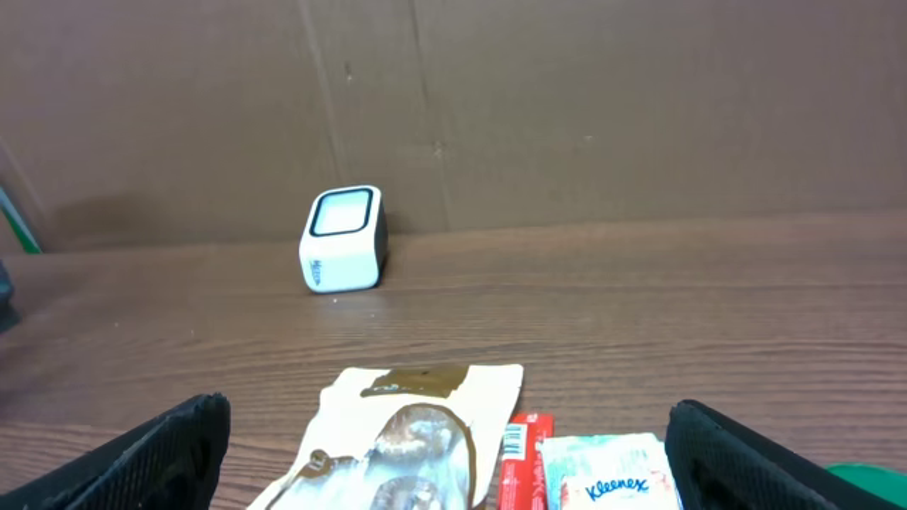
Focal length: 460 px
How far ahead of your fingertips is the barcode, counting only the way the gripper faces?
Approximately 15.8cm

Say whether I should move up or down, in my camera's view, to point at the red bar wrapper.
Down

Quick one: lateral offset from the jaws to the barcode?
Right: 4.3cm

